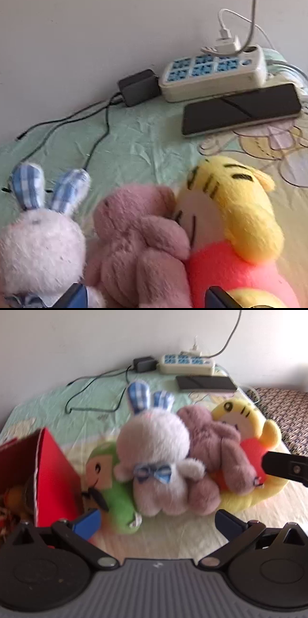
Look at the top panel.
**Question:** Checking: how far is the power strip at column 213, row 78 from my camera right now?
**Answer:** 0.495 m

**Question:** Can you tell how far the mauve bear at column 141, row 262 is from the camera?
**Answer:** 0.236 m

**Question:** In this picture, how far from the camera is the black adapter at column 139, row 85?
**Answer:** 0.570 m

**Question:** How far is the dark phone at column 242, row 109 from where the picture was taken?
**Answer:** 0.457 m

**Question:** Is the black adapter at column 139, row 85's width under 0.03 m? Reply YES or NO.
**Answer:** NO

